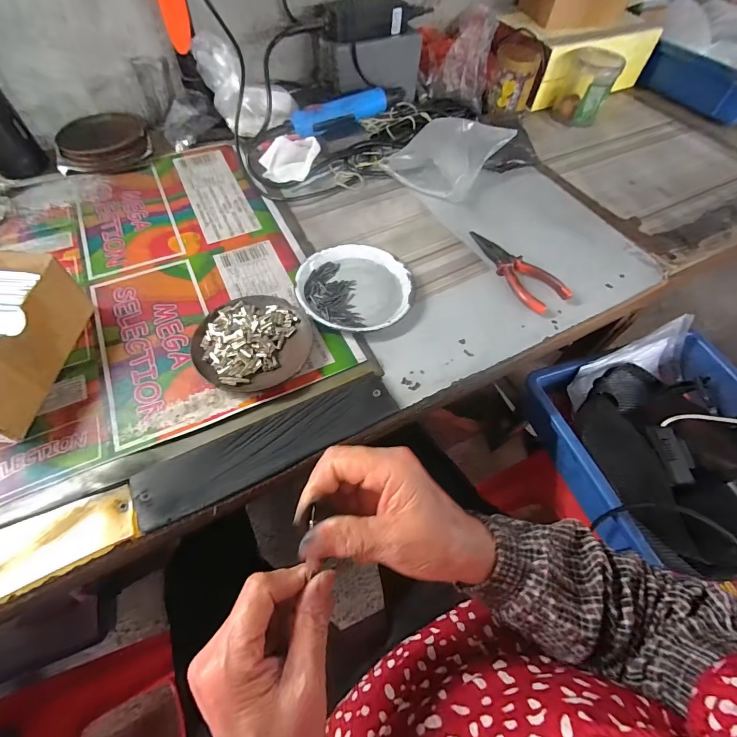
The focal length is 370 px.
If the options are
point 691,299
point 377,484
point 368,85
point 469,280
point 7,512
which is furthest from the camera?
point 691,299

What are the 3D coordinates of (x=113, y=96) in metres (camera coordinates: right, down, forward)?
(-0.382, -0.407, 0.552)

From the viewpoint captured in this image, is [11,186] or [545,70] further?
[545,70]

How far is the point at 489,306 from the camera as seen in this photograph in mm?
431

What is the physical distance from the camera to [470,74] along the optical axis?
63.5 centimetres

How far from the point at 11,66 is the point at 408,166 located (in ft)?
1.768

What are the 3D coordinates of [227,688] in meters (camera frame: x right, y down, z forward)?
(-0.068, 0.154, 0.177)

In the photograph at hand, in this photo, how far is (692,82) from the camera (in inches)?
27.89

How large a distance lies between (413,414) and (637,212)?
0.494 m

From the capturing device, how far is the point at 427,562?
0.208 meters

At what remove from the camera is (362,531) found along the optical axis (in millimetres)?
206

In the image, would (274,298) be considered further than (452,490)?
No

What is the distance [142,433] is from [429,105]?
2.359ft

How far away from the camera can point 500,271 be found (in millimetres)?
456

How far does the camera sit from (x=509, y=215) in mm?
527

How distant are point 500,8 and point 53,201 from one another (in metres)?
0.886

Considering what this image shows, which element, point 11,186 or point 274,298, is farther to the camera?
point 11,186

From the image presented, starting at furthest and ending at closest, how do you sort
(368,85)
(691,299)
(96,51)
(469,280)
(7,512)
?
(691,299), (368,85), (96,51), (469,280), (7,512)

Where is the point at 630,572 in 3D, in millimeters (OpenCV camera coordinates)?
(190, 148, 268)

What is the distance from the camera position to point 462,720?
0.233 metres

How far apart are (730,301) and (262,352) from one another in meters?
1.722

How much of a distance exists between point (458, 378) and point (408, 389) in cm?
5.5

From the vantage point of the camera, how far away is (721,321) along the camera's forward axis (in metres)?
1.363
